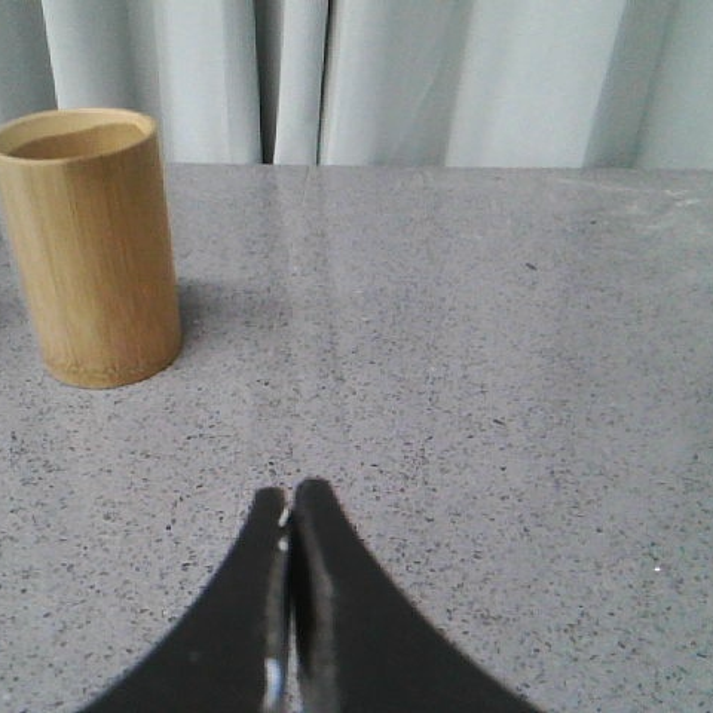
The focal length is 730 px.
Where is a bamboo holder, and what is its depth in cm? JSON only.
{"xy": [79, 174], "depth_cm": 32.6}
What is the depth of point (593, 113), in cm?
62.6
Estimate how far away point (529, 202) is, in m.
0.592
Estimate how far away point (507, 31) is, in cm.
62.2
